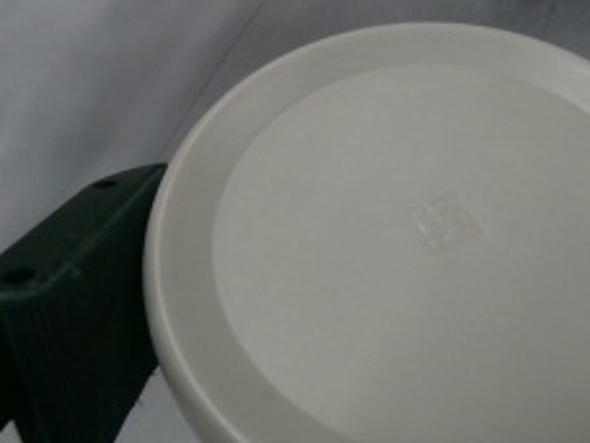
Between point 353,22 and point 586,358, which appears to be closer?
point 586,358

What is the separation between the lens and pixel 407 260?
74mm

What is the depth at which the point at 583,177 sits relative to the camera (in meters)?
0.075

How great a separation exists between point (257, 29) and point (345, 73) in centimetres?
10.9

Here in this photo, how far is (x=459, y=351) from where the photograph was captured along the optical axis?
6.6cm

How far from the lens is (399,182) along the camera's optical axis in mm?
80

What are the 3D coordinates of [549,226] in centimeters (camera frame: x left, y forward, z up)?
(-3.5, 7.2, -0.1)

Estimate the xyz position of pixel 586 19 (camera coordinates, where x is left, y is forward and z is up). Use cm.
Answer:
(-9.7, 17.7, 6.8)

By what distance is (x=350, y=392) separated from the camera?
0.066 m

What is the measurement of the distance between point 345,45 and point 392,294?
4.4cm

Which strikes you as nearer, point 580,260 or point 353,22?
point 580,260

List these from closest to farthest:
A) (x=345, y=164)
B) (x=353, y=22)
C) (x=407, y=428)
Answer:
1. (x=407, y=428)
2. (x=345, y=164)
3. (x=353, y=22)

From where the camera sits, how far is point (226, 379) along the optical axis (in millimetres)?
68

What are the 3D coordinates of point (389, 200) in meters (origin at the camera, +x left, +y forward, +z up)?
(-0.013, 0.079, 0.003)

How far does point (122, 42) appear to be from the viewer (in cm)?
19.5

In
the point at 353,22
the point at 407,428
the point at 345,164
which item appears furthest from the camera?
the point at 353,22

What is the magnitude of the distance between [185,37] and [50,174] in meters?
0.061

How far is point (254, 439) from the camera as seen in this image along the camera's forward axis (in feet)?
0.209

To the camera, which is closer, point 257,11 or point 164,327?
point 164,327

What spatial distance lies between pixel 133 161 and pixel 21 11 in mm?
80

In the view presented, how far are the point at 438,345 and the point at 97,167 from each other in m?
0.129

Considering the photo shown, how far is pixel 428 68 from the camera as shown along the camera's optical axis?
0.292 feet
